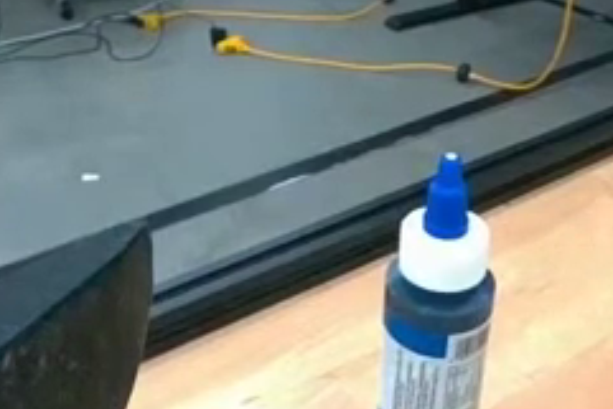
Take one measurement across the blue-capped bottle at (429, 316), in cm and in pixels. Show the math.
True size ≈ 3.2 cm
Edge pixels: (385, 311), (489, 324)
Apparent size = √((489 - 385)² + (324 - 311)²) = 105 px
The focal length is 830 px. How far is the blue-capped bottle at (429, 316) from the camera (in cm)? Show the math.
Depth = focal length × true size / apparent size = 830 × 3.2 / 105 = 25.3 cm
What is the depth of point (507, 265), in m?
0.393
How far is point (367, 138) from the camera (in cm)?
220.6
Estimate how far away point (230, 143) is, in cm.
215.4
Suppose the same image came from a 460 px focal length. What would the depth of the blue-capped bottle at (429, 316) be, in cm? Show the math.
Depth = focal length × true size / apparent size = 460 × 3.2 / 105 = 14.0 cm
